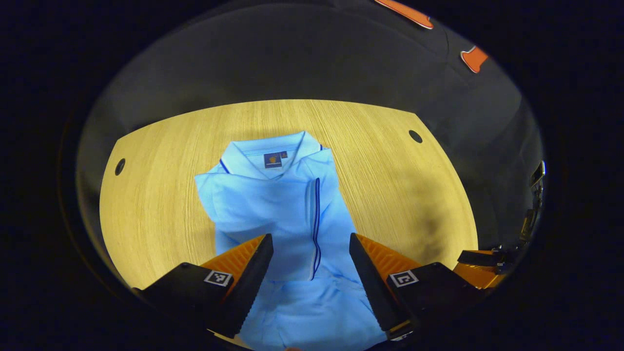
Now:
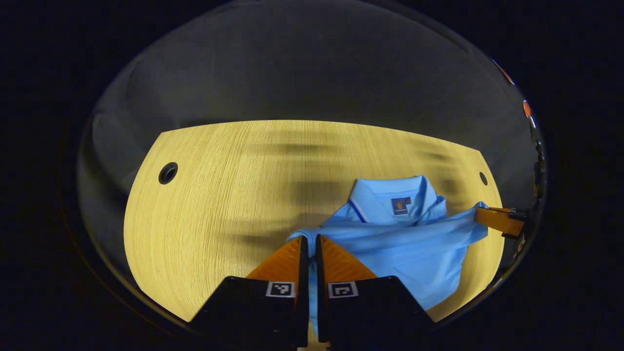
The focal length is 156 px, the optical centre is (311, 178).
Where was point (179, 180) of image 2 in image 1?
[127, 170]
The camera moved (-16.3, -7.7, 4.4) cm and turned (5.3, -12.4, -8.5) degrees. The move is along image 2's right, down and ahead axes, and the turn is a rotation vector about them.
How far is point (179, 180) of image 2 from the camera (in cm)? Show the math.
In image 1: (127, 170)
Lens distortion: too large to triangulate
Estimated depth ≈ 23.6 cm
